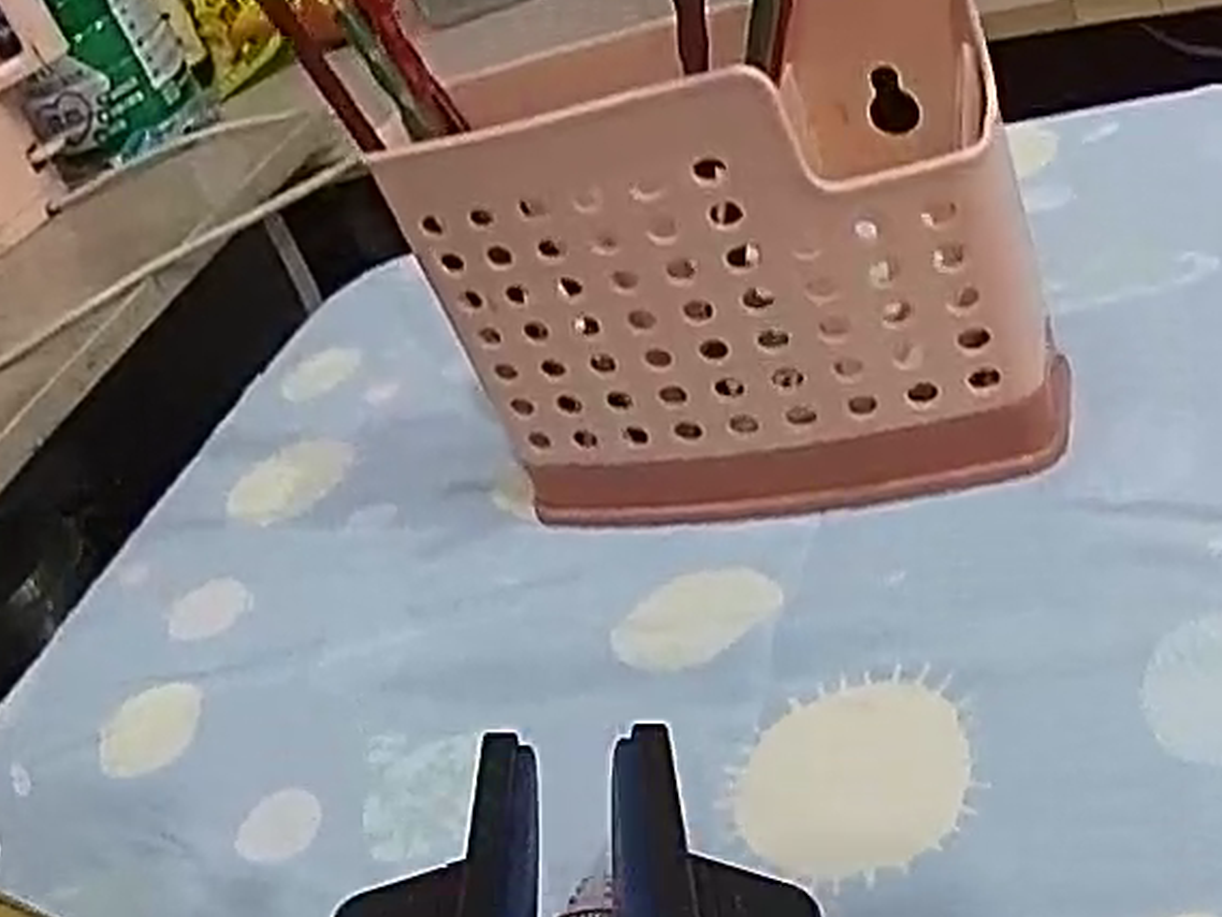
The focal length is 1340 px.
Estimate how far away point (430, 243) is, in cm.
41.3
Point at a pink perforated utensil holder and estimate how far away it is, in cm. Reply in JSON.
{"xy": [731, 290], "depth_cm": 38.0}
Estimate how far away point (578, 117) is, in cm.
35.9
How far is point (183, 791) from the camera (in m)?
0.419
